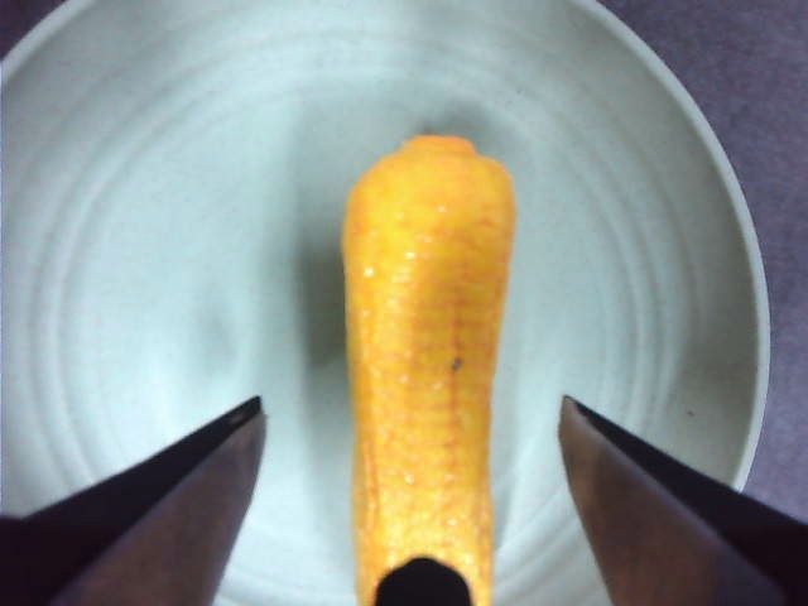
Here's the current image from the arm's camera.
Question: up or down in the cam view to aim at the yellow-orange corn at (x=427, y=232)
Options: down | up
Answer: up

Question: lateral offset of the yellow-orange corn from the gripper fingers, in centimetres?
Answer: Right: 0.3 centimetres

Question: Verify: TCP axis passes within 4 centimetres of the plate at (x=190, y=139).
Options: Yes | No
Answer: No

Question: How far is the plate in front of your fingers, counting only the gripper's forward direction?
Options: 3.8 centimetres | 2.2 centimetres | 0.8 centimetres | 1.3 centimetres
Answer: 3.8 centimetres

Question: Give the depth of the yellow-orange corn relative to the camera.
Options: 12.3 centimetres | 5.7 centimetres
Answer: 12.3 centimetres

